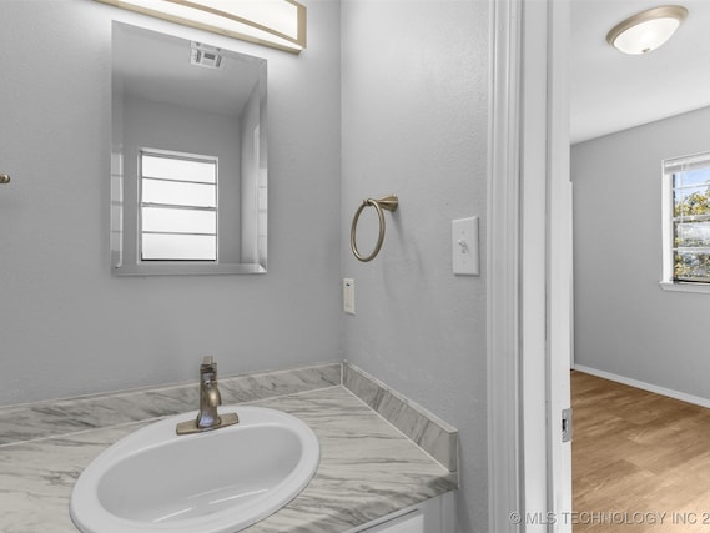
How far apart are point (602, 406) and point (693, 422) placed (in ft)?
1.61

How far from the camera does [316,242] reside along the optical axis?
45.9 inches

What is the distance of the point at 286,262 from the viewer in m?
1.12

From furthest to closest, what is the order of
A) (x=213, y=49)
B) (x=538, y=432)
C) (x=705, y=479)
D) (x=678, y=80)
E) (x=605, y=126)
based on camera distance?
(x=605, y=126) > (x=678, y=80) > (x=705, y=479) > (x=213, y=49) > (x=538, y=432)

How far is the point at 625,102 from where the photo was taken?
2.63 meters

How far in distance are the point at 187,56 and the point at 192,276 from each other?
0.63 meters

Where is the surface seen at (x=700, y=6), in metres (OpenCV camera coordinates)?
(1.52, -1.15, 1.64)

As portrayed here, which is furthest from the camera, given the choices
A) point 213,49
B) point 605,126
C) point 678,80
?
point 605,126

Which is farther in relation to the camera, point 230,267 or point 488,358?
point 230,267

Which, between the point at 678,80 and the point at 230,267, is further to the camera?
the point at 678,80

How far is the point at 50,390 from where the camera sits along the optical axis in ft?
2.74

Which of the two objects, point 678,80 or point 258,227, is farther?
point 678,80

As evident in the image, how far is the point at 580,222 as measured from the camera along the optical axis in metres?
3.50

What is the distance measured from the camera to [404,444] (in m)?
0.83

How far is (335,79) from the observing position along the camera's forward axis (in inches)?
46.6

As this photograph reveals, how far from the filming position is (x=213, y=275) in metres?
1.02

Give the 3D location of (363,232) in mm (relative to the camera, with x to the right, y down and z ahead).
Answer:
(23, -101, 1067)

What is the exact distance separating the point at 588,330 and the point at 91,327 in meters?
3.95

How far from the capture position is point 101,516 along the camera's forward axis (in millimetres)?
572

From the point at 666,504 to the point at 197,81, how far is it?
254cm

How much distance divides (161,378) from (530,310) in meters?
0.93

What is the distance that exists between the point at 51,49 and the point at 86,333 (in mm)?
712

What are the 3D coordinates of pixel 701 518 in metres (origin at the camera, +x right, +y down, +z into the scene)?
(1.48, 1.08, 1.59)
